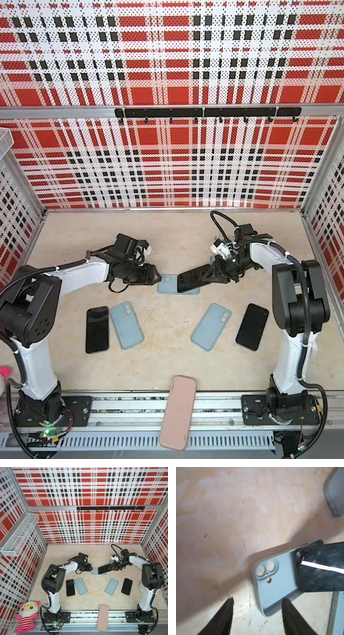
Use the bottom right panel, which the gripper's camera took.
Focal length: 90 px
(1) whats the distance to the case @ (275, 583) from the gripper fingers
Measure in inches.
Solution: 2.1
